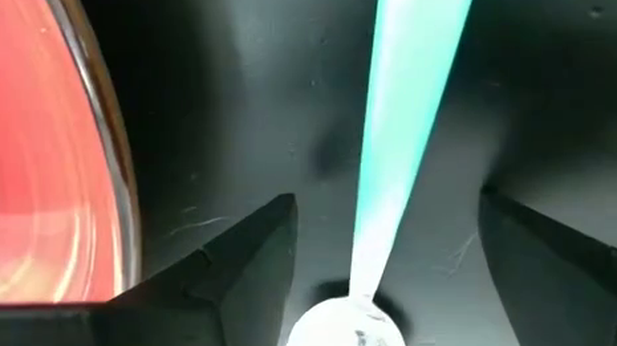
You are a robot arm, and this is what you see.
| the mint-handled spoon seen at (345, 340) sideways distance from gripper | Left by 1.3cm. |
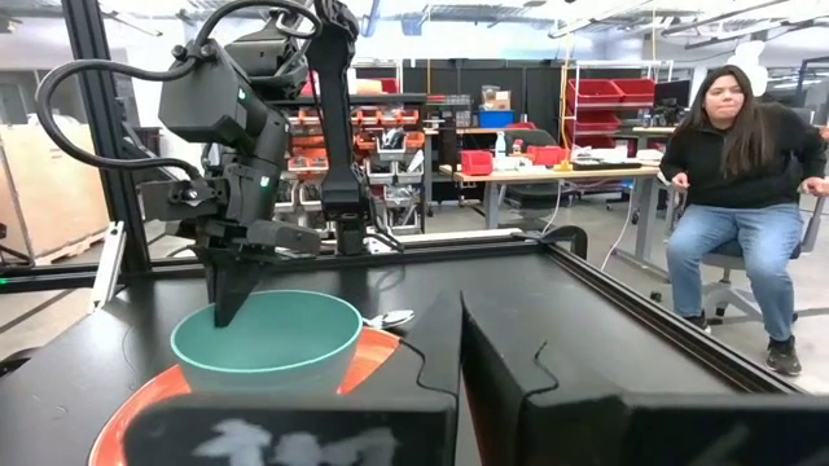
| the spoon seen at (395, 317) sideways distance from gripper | Left by 3.8cm. |
